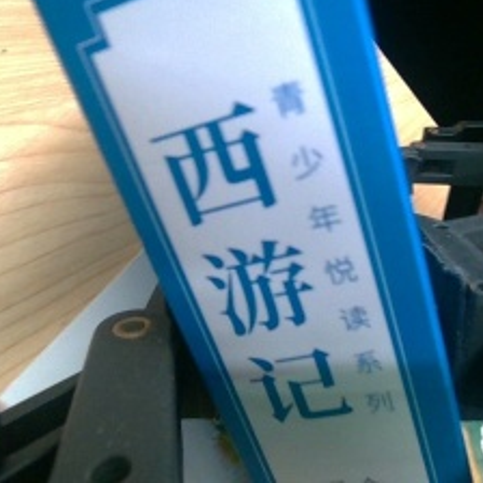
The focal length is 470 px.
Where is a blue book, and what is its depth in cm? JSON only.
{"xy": [216, 57], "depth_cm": 5.3}
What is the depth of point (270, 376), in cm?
7.1
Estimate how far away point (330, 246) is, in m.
0.062
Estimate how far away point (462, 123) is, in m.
0.257
